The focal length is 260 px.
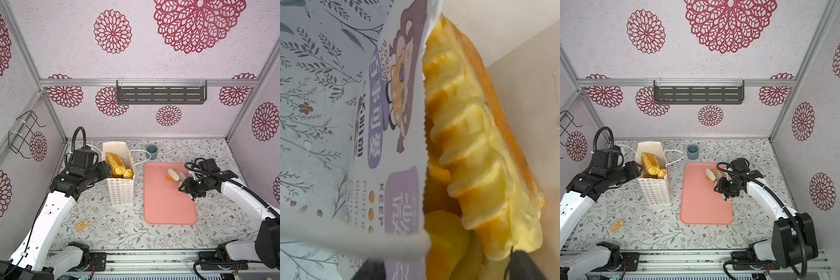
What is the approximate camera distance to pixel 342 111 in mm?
349

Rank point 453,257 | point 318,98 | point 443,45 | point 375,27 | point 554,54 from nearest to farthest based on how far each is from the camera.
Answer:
point 443,45
point 554,54
point 453,257
point 318,98
point 375,27

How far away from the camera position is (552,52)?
6.73 inches

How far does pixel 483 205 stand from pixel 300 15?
1.093ft

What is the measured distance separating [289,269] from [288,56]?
0.744 ft

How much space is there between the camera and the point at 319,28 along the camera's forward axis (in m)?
0.35

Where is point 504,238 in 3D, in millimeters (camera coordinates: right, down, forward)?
(46, 49, 139)

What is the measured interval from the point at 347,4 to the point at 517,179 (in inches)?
13.50

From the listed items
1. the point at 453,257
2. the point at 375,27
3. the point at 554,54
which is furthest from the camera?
the point at 375,27

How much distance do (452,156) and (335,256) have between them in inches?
9.37

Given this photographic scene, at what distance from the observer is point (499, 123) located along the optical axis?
0.15 metres

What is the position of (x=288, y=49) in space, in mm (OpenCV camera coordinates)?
(-160, -105, 336)

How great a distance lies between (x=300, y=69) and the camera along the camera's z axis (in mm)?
338

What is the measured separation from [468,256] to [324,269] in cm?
19.0

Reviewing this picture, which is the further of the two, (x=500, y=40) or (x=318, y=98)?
(x=318, y=98)

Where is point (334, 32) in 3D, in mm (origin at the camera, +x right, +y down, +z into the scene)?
(-114, -137, 359)

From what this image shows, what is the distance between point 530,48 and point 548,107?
1.76 inches

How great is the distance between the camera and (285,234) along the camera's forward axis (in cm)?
30.6

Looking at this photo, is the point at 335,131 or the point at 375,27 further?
the point at 375,27

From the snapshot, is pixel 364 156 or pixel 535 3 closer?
pixel 535 3

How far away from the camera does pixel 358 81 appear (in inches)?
14.20

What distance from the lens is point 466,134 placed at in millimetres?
145

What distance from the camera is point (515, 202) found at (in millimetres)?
138
